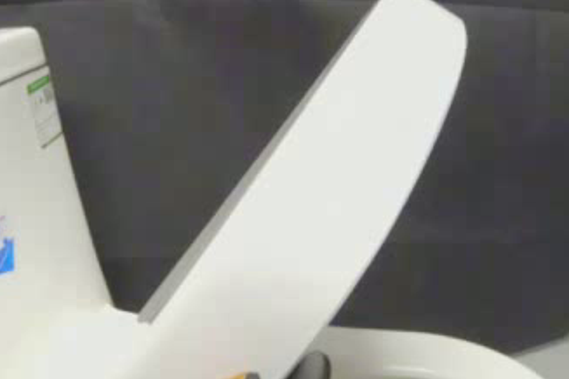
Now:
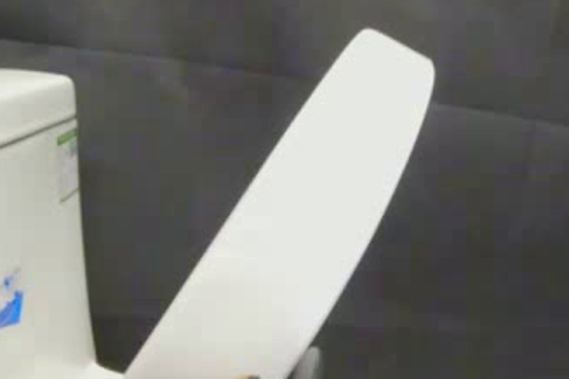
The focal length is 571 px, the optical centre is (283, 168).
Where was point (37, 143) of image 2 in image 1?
[5, 93]
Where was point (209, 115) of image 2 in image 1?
[196, 48]
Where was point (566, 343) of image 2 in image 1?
out of view
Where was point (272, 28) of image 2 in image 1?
out of view
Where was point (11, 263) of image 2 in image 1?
out of view
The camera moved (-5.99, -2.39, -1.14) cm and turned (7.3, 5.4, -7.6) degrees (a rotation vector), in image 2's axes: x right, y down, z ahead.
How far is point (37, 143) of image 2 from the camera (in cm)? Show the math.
Match in image 1: (5, 93)
Lens distortion: too large to triangulate
Depth ≈ 39.9 cm
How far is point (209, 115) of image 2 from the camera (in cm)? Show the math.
Match in image 1: (196, 48)
Lens distortion: too large to triangulate
Depth ≈ 67.4 cm
